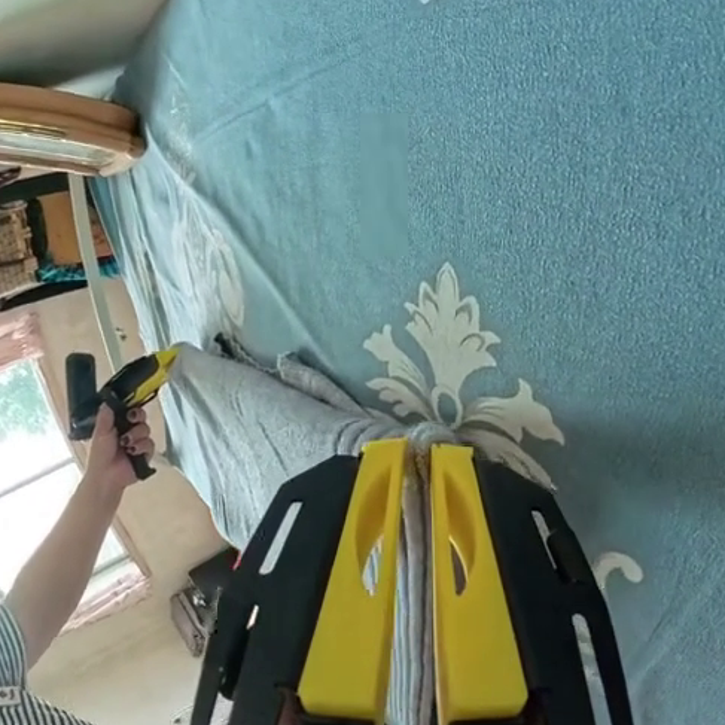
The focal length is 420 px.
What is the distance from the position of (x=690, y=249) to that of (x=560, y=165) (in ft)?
0.18

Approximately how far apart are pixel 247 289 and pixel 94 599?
189.17 inches

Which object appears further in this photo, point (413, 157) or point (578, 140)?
point (413, 157)

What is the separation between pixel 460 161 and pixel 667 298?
4.05 inches

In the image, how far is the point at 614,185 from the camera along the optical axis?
0.12m

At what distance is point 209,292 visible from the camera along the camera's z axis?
1.693 feet

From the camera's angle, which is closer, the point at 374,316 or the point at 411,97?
the point at 411,97

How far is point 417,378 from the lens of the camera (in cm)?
24.1

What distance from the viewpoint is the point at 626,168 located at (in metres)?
0.12

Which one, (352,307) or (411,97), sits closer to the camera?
(411,97)

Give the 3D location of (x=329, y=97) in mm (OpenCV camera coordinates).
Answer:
(-22, -157, 226)

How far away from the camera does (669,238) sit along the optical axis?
0.368ft

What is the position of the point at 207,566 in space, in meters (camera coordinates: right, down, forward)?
(-1.766, 2.130, 4.041)

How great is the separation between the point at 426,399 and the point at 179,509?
4.32 meters

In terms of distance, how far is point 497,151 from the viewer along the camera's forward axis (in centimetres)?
15.6

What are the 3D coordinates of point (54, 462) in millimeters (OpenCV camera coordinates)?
(-2693, 697, 3024)

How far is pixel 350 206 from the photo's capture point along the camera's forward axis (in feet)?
0.80

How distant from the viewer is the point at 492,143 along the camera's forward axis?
0.16 meters

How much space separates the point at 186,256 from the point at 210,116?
229 mm

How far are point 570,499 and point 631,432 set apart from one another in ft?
0.17

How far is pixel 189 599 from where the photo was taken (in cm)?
392.4

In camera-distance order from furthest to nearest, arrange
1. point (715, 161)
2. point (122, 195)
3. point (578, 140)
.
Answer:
1. point (122, 195)
2. point (578, 140)
3. point (715, 161)

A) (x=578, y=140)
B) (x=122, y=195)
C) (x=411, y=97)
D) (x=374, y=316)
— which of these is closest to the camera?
(x=578, y=140)
